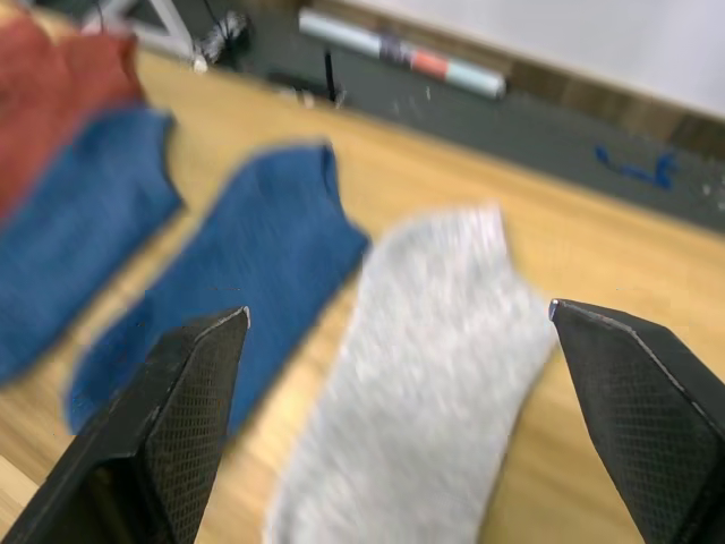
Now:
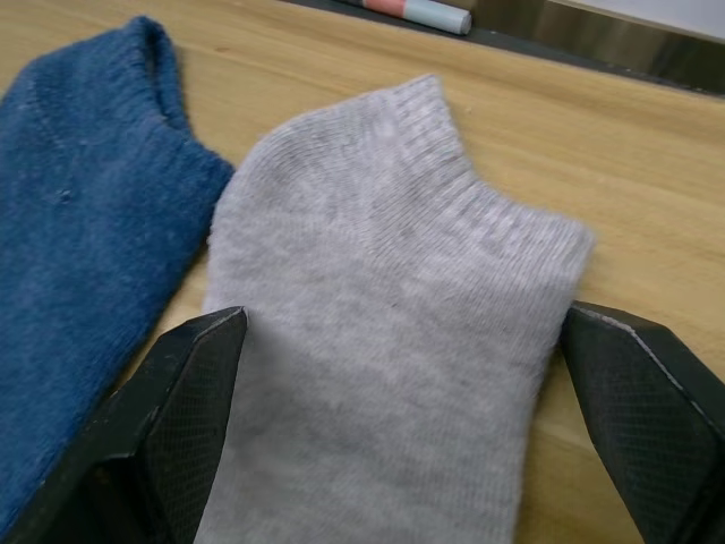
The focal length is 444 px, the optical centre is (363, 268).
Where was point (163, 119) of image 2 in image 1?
[331, 203]
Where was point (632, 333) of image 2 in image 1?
on the gripper
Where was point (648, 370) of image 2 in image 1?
on the gripper
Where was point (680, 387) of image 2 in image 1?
on the gripper
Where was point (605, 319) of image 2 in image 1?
on the gripper
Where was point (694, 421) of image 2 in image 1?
on the gripper
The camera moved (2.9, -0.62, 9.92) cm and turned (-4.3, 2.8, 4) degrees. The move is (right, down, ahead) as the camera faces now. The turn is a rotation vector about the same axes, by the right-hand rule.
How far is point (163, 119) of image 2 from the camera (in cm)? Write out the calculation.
In image 1: (331, 203)
Lens distortion: small
Corrected for the turn = (331, 203) rotated by (4.3, -2.8, -4) degrees = (303, 171)
Parallax in x = 303 - 163 = 140 px
Pixels from centre = 303 - 363 = -60 px
Depth = (focal length * move right - pixels from centre * move ahead) / parallax = (444 * 2.9 - (-60) * 9.92) / 140 = (1287.6 - (-595.2)) / 140 = 1882.8 / 140 = 13.4 cm
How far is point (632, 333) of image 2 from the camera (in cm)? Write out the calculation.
In image 1: it moves with the camera, so can't triangulate
Estimated depth: about 7.2 cm
